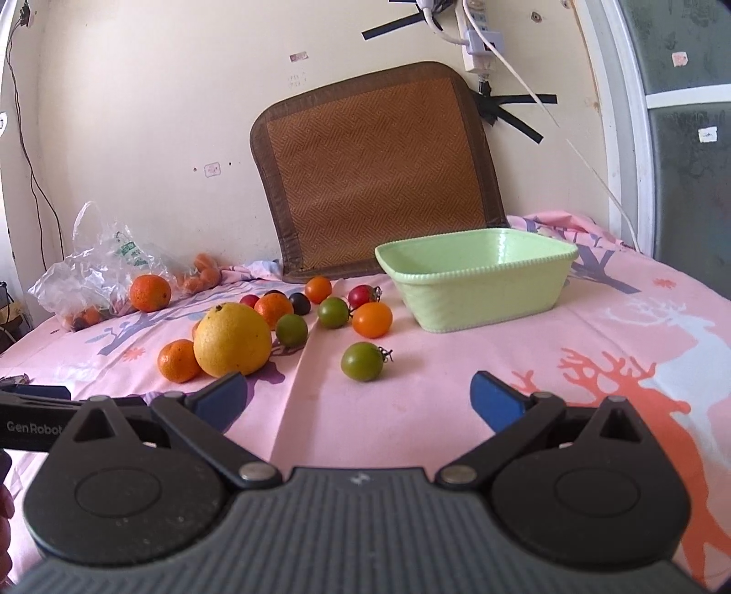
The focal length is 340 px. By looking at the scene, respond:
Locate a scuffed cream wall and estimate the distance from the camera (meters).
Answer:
[136,114], 0.536 meters

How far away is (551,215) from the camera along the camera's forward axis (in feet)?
1.686

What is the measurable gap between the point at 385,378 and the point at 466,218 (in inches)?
15.49

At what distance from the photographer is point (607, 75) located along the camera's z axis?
394mm

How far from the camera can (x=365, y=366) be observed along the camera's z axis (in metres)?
0.217

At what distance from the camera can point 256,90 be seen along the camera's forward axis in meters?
0.515

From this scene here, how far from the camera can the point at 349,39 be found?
1.551 ft

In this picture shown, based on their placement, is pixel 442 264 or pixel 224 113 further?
pixel 224 113

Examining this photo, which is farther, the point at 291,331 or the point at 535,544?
the point at 291,331

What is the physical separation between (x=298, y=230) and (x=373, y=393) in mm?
425

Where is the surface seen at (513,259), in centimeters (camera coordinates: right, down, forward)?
(18.1, -3.9, 36.6)

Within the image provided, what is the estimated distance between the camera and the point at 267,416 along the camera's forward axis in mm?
200

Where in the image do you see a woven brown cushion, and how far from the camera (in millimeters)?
[378,173], 533 millimeters

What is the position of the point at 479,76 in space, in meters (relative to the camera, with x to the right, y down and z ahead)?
(0.206, -0.366, 0.464)

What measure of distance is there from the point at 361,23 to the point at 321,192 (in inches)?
12.73

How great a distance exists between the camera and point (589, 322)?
0.236m

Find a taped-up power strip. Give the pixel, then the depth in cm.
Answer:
[478,41], 39.4 cm

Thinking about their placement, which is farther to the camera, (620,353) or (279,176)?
(279,176)

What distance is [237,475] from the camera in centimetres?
5.5

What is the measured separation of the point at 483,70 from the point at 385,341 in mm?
474

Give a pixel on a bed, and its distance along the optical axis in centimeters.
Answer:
(594, 347), 20.2 centimeters
